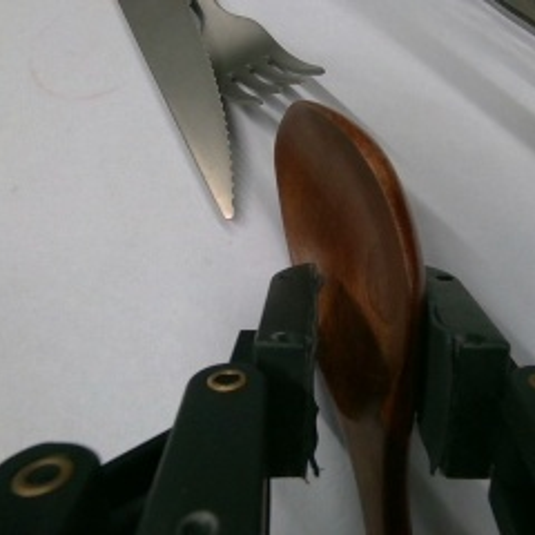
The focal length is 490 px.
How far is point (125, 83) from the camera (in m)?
0.144
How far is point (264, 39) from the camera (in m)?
0.143
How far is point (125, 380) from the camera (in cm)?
11.1
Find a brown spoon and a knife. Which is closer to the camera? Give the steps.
Brown spoon: at (346, 217), depth: about 8.6 cm
Knife: at (163, 25), depth: about 14.5 cm
Comparison: 8.6 < 14.5
Answer: brown spoon
